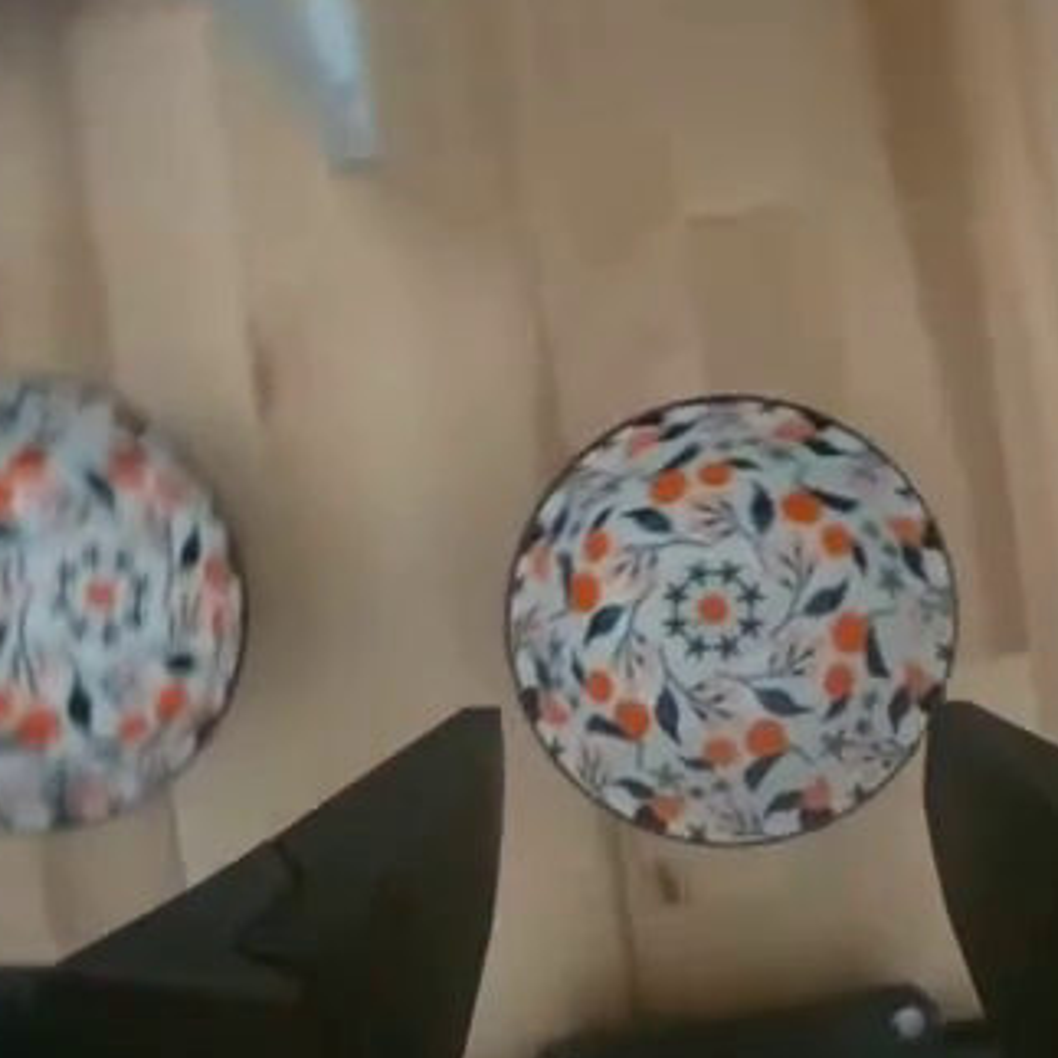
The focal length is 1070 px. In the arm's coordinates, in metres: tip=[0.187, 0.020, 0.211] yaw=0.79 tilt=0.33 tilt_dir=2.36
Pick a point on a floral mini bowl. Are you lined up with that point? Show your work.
Floral mini bowl: at (728, 614)
Spot straight below the gripper: (658, 606)
Offset right in the picture: about 0.022 m
Offset up in the picture: about -0.002 m
Picture right, in the arm's axes = (cos(yaw), sin(yaw)) = (cos(0.79), sin(0.79)) = (0.704, 0.710)
Picture up, in the arm's axes = (-sin(yaw), cos(yaw)) = (-0.710, 0.704)
Move = offset right * picture right + offset up * picture up = 0.022 * (0.704, 0.710) + (-0.002) * (-0.710, 0.704) = (0.017, 0.014) m
Goal = tip + move = (0.187, 0.020) + (0.017, 0.014) = (0.204, 0.034) m
Length of the move = sqrt(0.017^2 + 0.014^2) = 0.022 m
Lined up (within 0.02 m)? 0.022 >= 0.02, so no
